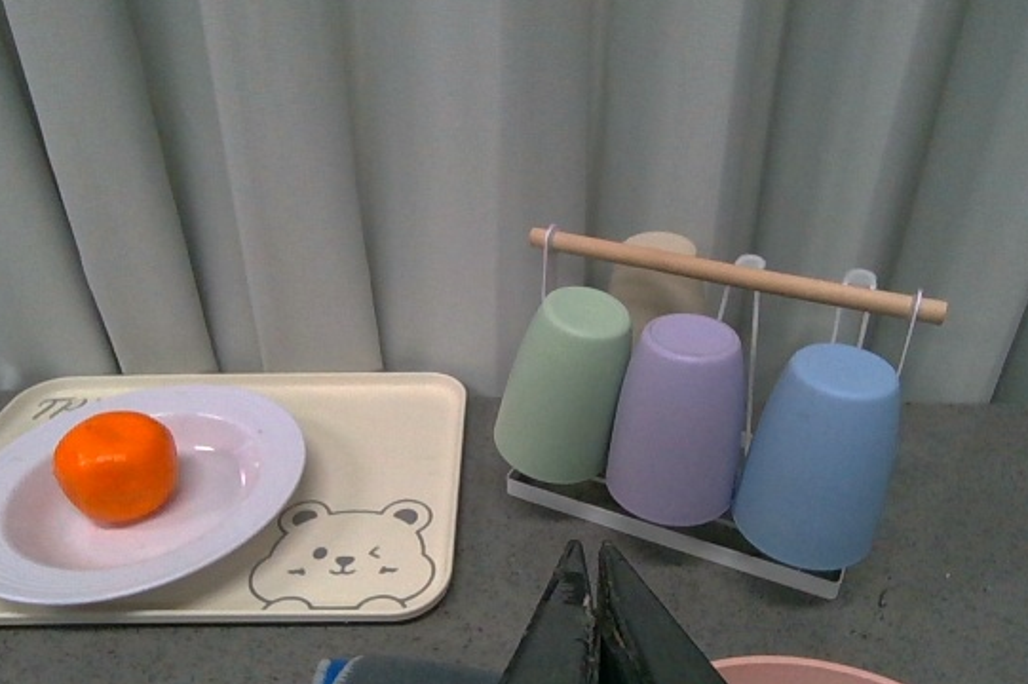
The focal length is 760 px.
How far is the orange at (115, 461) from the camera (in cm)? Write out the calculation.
Real span ≈ 7.6 cm
Opposite edges: (93, 416), (144, 518)
Span in pixels = √((144 − 93)² + (518 − 416)²) = 114 px
Distance from the camera = focal length × real span / span in pixels = 760 × 7.6 / 114 = 50.7 cm
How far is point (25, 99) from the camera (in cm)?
53.9
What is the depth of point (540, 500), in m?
0.534
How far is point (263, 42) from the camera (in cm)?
49.6
